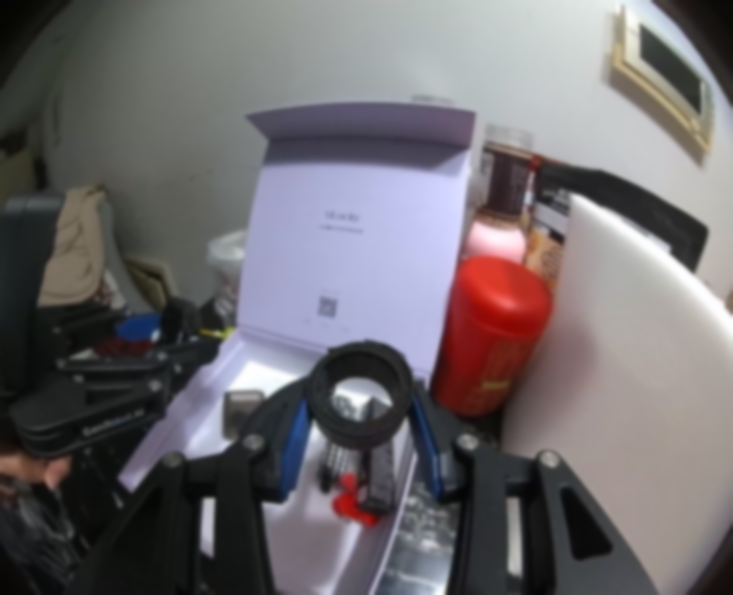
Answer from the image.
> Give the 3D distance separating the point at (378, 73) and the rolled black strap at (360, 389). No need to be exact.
0.43 metres
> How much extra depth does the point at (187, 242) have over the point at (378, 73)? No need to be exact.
0.35 metres
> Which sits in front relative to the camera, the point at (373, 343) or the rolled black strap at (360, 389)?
the point at (373, 343)
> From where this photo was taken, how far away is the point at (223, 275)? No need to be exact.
0.32 metres
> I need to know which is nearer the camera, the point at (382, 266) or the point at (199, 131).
the point at (382, 266)
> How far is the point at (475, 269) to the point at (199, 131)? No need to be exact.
0.62 metres
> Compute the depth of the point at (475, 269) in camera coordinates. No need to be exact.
0.23 metres
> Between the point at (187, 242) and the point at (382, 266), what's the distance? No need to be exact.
0.65 metres
